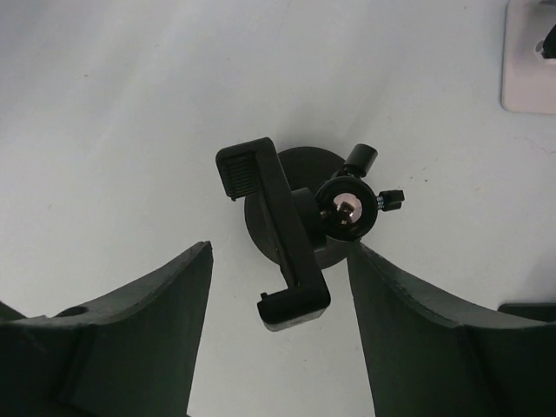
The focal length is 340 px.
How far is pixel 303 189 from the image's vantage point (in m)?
0.14

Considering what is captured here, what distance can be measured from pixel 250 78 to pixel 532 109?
0.878ft

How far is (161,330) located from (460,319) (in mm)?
72

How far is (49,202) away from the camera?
0.31 metres

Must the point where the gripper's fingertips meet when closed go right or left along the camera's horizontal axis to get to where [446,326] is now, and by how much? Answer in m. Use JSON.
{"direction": "right", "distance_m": 0.031}

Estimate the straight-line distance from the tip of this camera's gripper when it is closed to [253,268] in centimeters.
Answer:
17.0

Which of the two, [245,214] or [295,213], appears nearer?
[295,213]

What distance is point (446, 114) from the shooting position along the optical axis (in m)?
0.32

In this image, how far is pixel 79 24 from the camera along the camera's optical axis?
0.31 metres

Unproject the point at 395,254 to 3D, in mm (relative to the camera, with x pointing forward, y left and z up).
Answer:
(319, -107, -40)

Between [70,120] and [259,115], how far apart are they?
173mm

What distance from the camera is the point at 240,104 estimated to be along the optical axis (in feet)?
1.03

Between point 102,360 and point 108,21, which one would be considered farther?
point 108,21

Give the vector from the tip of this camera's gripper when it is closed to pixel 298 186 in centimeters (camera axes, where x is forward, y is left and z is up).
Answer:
(15.3, -1.6, 3.9)

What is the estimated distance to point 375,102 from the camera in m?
0.32

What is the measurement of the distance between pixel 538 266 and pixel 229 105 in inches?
13.05

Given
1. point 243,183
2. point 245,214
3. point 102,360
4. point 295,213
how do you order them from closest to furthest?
1. point 102,360
2. point 295,213
3. point 243,183
4. point 245,214

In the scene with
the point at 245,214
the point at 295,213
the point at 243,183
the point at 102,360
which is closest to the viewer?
the point at 102,360

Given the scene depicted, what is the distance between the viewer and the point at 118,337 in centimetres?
6.7

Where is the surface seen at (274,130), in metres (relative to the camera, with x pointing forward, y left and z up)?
(0.315, 0.007, 0.075)

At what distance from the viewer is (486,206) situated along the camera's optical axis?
32.2 centimetres

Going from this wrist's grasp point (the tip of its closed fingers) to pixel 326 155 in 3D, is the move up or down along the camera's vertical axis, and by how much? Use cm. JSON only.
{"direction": "up", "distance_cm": 6.6}

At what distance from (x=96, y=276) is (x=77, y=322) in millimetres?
281

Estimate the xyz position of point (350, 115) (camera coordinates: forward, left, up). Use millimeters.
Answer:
(317, -64, 89)

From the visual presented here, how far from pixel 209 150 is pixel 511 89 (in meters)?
0.29

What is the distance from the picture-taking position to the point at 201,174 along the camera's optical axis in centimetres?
31.2

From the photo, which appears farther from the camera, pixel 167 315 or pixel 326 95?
pixel 326 95
